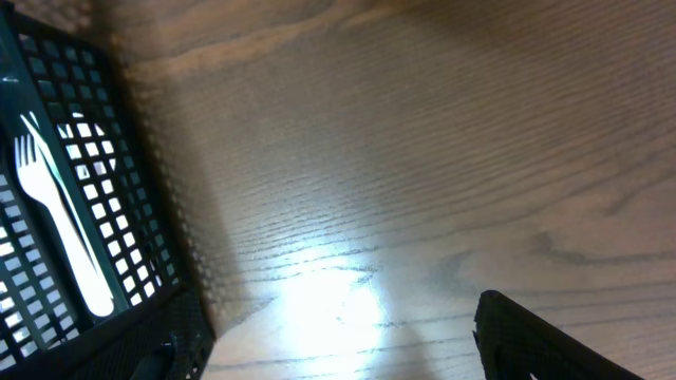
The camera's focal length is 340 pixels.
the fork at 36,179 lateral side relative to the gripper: left
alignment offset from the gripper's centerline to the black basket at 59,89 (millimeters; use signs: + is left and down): 160, -42
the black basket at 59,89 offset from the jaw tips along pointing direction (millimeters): 129
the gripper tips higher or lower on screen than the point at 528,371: higher
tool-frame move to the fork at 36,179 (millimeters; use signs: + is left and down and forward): 234, 32, 170
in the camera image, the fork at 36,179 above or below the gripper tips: above
